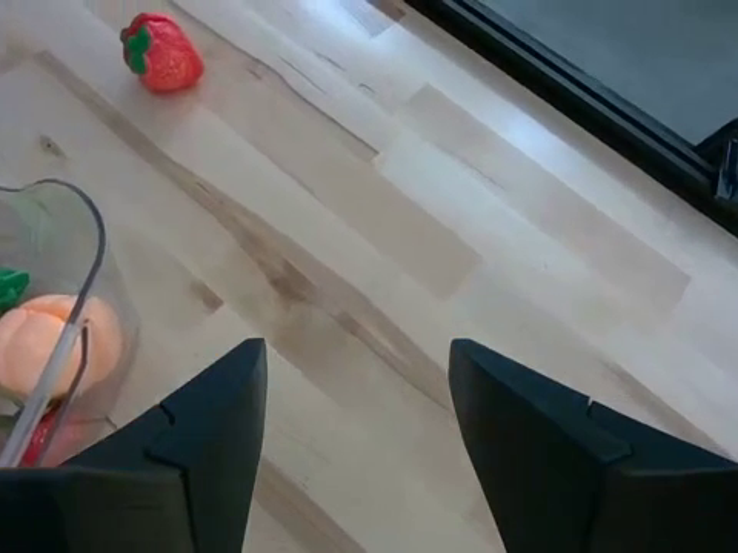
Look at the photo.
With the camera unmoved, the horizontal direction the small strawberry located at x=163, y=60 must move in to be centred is right.
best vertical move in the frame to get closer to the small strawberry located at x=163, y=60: up
